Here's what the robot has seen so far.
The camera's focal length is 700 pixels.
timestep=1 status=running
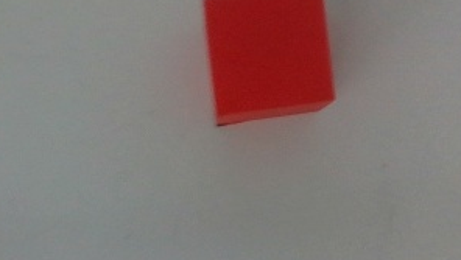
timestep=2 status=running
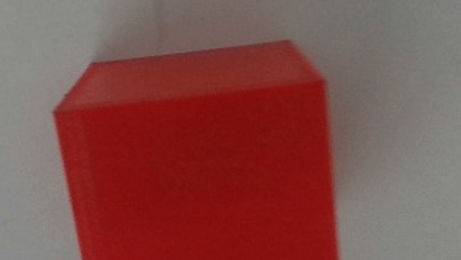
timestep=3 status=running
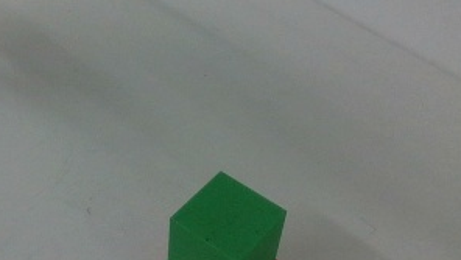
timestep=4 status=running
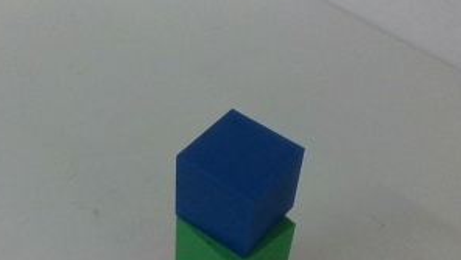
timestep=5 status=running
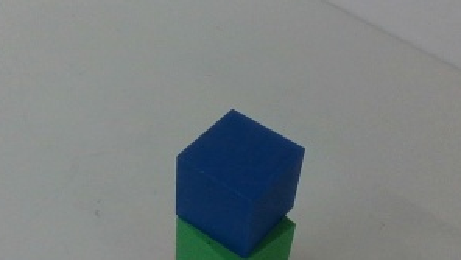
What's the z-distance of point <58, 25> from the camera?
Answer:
The camera is 683 mm from point <58, 25>.
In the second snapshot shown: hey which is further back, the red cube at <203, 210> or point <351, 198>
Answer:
The more distant is point <351, 198>.
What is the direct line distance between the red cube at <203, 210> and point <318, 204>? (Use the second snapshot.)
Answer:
I'd say 22 mm.
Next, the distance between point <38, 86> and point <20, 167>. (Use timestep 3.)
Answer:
I get 98 mm.
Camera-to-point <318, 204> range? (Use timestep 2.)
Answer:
Close to 138 mm.
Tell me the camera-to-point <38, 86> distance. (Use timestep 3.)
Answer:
Point <38, 86> sits about 624 mm away.
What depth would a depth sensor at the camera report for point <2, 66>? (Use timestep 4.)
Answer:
About 632 mm.
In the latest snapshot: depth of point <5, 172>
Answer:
I'd say 548 mm.
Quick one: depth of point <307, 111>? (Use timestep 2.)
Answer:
Around 134 mm.
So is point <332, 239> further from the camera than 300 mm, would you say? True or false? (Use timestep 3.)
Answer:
True
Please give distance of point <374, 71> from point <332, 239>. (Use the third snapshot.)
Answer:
Straight line: 211 mm.
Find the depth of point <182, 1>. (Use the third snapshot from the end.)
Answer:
The depth is 738 mm.
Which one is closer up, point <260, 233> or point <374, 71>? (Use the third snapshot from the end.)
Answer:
point <260, 233>
